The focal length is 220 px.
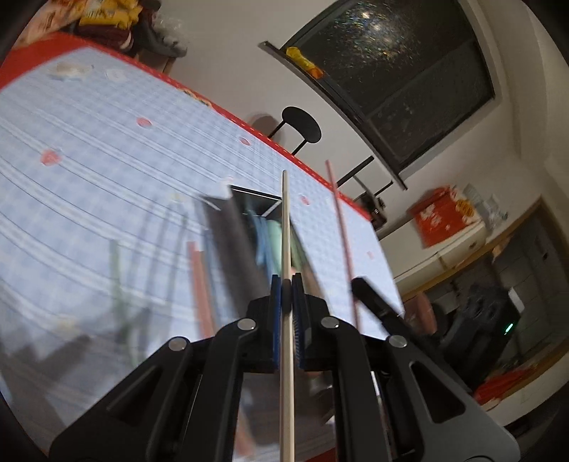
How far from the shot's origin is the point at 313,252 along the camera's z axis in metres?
0.389

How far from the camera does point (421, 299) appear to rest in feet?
3.259

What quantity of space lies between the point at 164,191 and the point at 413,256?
1937mm

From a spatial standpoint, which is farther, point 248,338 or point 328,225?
point 328,225

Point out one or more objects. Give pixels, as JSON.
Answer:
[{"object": "cream chopstick", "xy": [285, 227]}]

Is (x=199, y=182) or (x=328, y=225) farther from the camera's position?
(x=328, y=225)

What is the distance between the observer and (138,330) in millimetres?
135

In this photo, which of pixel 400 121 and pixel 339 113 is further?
pixel 400 121

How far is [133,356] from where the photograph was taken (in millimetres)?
119

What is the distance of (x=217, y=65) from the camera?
0.881 meters

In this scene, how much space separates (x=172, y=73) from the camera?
2.771ft

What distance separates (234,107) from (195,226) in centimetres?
111.5

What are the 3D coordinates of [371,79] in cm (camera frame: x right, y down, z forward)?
(56.9, -97.2, 110.7)

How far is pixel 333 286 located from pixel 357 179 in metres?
1.413

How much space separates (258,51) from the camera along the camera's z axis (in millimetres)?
859

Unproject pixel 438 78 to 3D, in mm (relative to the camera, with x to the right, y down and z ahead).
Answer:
(1143, -1109, 1028)

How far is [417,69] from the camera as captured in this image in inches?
39.58

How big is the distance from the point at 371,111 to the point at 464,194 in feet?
3.831
